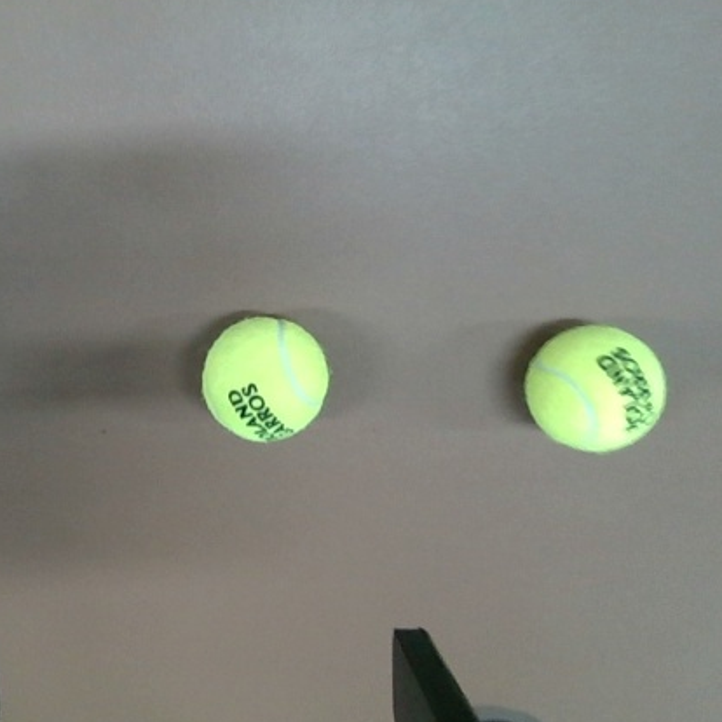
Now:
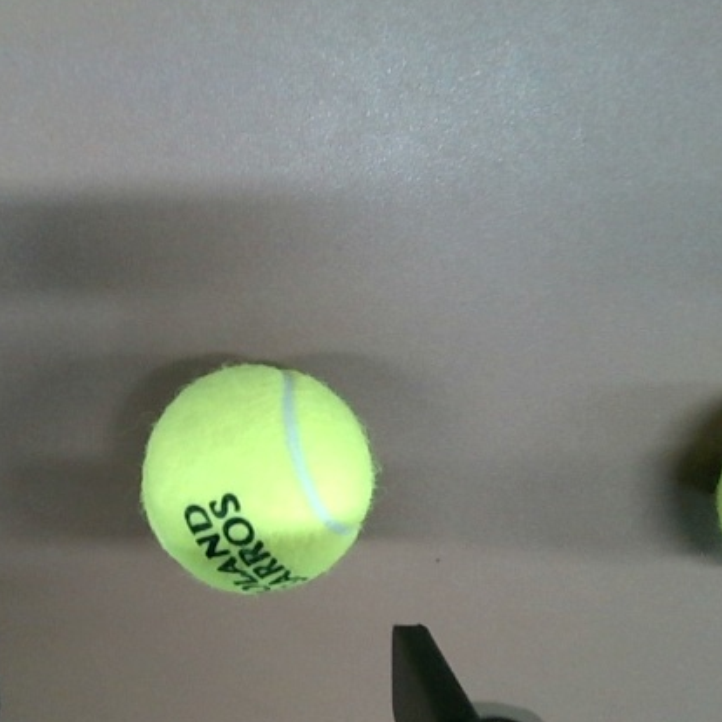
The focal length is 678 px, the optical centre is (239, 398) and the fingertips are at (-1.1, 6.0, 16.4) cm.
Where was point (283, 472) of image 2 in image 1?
[278, 374]
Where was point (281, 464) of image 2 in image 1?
[278, 370]
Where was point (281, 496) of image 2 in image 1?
[278, 386]
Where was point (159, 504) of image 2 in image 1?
[213, 392]
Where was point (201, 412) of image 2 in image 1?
[235, 343]
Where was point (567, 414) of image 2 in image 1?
[441, 338]
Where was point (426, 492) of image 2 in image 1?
[358, 386]
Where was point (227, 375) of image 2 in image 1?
[248, 323]
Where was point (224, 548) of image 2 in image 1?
[249, 412]
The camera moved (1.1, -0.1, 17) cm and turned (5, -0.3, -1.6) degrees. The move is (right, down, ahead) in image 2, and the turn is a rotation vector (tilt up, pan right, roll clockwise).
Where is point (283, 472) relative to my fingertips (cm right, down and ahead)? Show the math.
Same point in image 1: (278, 374)
Lens distortion: small, but the parallax is too slight for a reliable depth
Depth by eye ≈ 17.7 cm
Right of the camera = (x - centre x) × depth / focal length = (283 - 239) × 17.7 / 678 = 1.1 cm
Down from the camera = (y - centre y) × depth / focal length = (472 - 398) × 17.7 / 678 = 1.9 cm
From the fingertips = (right, down, depth) - fingertips = (1.1, 1.9, 17.7) - (-1.1, 6.0, 16.4) = (2.2, -4.1, 1.3) cm
Would closing now pinch that exact spot? no
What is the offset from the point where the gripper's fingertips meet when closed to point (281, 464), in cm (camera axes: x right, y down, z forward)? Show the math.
Same point in image 1: (278, 370)
Lens distortion: small, but the parallax is too slight for a reliable depth
Depth by eye ≈ 17.7 cm
Right of the camera = (x - centre x) × depth / focal length = (281 - 239) × 17.7 / 678 = 1.1 cm
Down from the camera = (y - centre y) × depth / focal length = (464 - 398) × 17.7 / 678 = 1.7 cm
From the fingertips = (right, down, depth) - fingertips = (1.1, 1.7, 17.7) - (-1.1, 6.0, 16.4) = (2.2, -4.3, 1.3) cm
Would closing now pinch that exact spot? no
